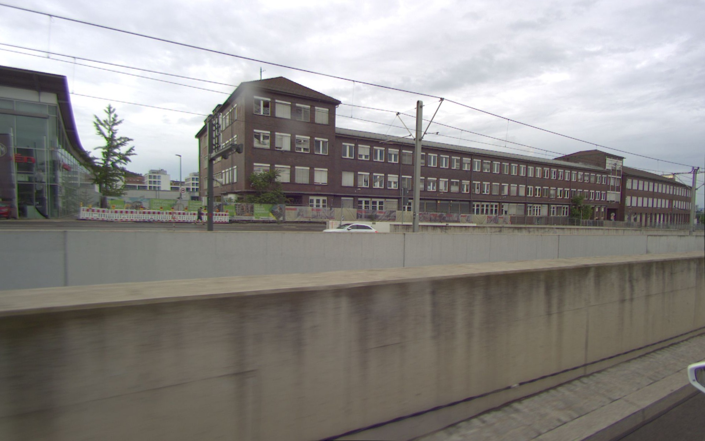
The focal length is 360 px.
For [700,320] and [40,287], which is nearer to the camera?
[700,320]

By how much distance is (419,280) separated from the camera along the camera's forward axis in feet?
47.8

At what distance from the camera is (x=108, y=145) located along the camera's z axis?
134 feet

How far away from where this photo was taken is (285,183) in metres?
45.6

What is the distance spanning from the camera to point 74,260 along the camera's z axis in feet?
29.0

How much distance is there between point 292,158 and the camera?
45948 mm

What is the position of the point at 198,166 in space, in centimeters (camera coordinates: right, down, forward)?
(-3207, -1116, 7399)

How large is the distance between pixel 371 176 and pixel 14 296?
47.2 meters

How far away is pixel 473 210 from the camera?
65697 millimetres

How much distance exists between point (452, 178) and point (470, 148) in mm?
6444

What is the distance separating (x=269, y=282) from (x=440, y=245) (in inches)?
286

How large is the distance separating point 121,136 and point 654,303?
162ft

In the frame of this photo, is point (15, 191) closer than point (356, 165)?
Yes

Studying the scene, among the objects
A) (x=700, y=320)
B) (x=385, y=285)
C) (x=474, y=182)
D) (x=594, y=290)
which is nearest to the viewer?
(x=594, y=290)

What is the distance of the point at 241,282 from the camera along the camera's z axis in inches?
429

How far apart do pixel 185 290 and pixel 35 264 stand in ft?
10.9

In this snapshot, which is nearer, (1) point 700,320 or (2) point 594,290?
(2) point 594,290

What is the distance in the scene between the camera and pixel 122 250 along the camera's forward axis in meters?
9.36

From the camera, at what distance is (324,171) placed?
48.4m

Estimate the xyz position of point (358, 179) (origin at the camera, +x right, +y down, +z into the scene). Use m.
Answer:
(0.46, -6.14, 52.48)

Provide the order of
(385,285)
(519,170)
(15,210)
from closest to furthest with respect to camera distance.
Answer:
1. (385,285)
2. (15,210)
3. (519,170)

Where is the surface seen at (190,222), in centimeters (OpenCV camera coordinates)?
(-1537, -7, 3375)

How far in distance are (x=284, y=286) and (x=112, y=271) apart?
15.2 ft
